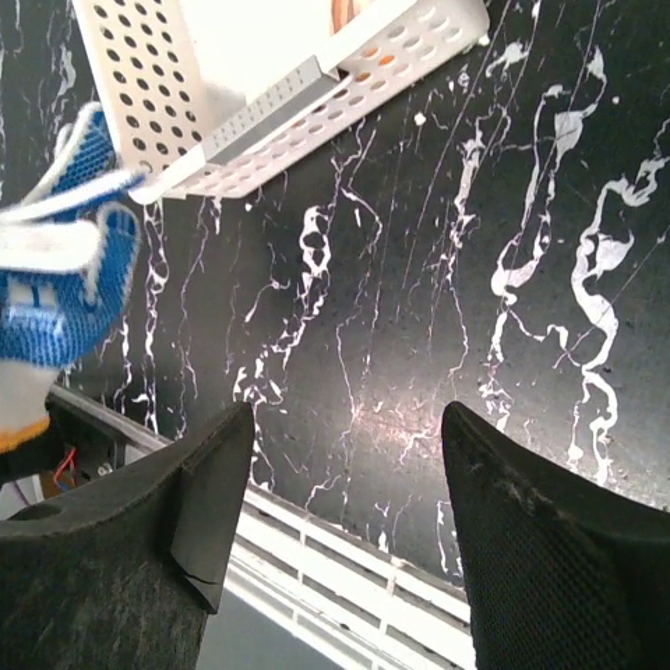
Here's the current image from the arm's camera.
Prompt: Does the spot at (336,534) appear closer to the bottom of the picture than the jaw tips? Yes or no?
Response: Yes.

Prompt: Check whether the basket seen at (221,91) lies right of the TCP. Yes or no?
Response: No

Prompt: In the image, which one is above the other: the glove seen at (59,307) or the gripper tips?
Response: The glove seen at (59,307) appears above the gripper tips in the image.

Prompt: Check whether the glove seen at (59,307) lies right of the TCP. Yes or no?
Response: No

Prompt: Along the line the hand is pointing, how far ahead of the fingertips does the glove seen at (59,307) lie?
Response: 11.6 cm or so.

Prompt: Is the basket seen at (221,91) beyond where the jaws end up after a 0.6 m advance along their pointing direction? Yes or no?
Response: No

